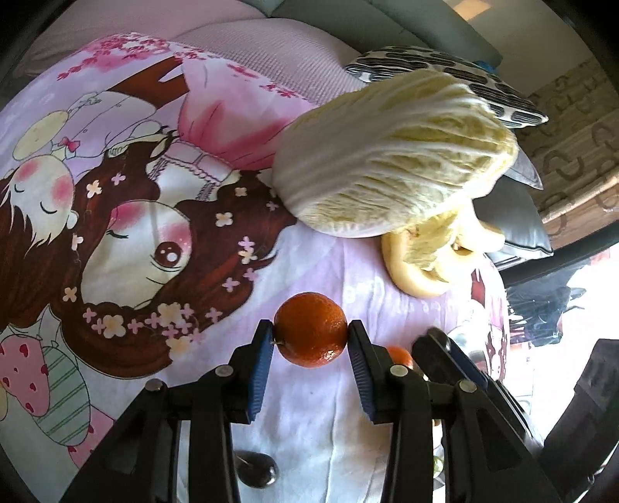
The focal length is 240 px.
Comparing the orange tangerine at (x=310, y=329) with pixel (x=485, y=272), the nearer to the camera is the orange tangerine at (x=310, y=329).
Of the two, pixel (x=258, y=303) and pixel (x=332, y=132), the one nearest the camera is pixel (x=332, y=132).
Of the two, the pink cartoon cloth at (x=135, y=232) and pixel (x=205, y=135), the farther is pixel (x=205, y=135).
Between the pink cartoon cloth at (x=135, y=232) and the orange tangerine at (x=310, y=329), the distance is 13.3 cm.
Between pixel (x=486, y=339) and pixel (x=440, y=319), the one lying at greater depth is pixel (x=486, y=339).
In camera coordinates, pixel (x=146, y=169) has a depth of 14.0 cm.
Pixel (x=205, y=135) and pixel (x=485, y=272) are 56.8 cm apart.
